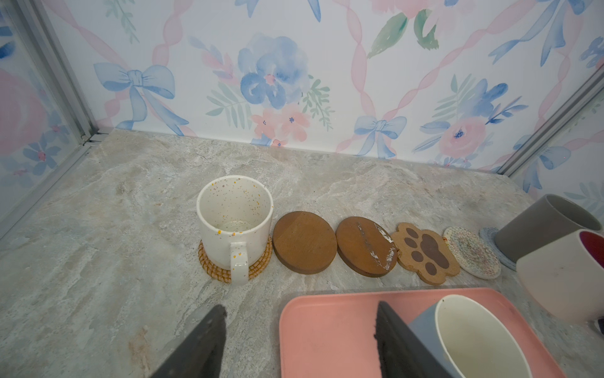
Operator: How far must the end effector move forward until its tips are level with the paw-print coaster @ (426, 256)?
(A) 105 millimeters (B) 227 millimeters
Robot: (B) 227 millimeters
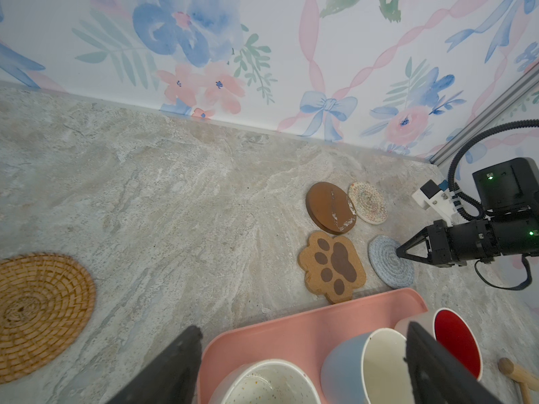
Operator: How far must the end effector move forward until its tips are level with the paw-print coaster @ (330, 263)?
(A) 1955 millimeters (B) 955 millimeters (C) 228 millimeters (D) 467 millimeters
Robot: (C) 228 millimeters
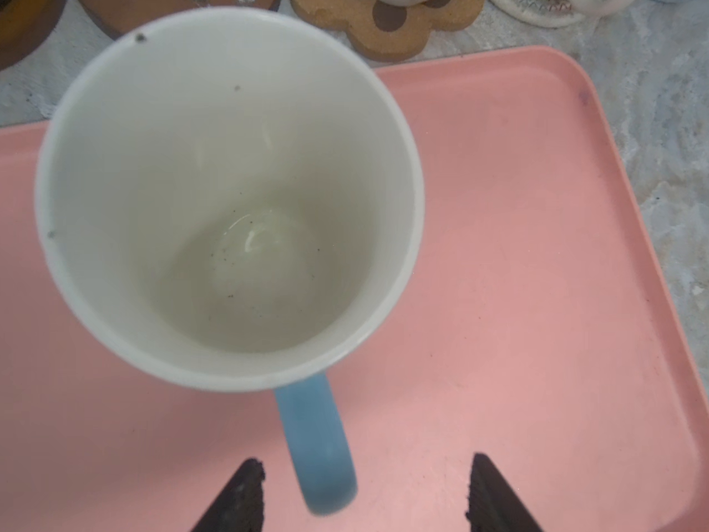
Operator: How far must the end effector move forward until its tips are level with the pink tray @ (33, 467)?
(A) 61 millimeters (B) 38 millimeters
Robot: (B) 38 millimeters
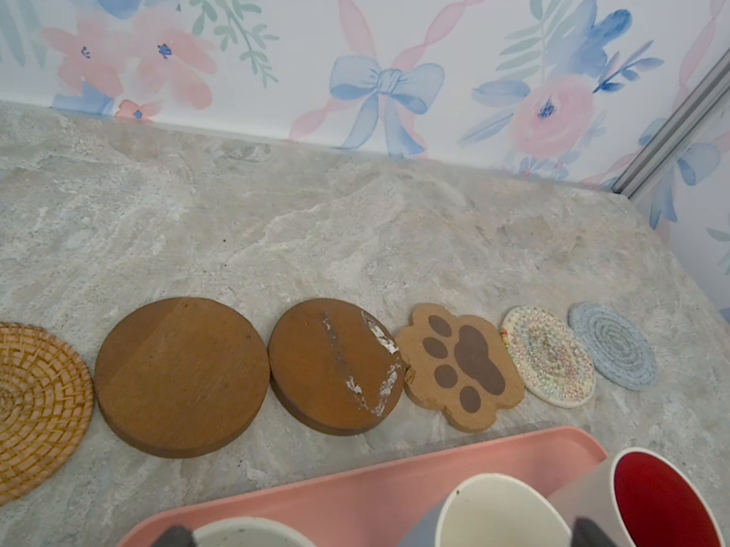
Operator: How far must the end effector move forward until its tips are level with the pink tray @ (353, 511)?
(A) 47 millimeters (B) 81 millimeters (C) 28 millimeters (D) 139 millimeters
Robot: (D) 139 millimeters
